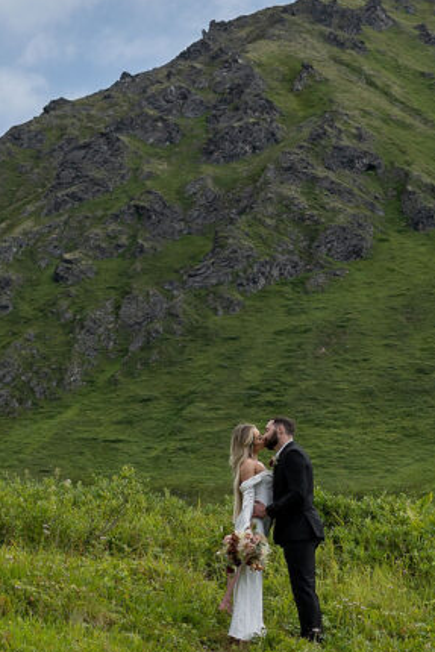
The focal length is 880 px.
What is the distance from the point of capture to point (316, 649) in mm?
12058

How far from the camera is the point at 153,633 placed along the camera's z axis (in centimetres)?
1286

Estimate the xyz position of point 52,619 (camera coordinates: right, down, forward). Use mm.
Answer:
(-2448, 4328, 12644)

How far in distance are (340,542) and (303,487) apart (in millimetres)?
4438

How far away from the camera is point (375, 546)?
17395 mm

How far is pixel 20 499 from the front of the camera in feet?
60.5

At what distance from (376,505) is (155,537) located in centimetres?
502

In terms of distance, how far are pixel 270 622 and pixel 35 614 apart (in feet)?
12.5

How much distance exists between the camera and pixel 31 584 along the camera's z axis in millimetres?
13601

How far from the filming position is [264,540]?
533 inches

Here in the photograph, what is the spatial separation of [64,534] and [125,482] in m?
3.33

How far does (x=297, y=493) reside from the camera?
13.7 metres

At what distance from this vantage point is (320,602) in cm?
1451

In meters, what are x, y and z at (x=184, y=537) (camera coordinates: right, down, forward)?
(-0.69, 4.33, 17.62)

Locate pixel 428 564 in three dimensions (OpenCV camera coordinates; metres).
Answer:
(4.03, 4.56, 16.13)

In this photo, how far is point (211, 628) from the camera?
13491mm

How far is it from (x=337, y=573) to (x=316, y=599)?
3137 millimetres
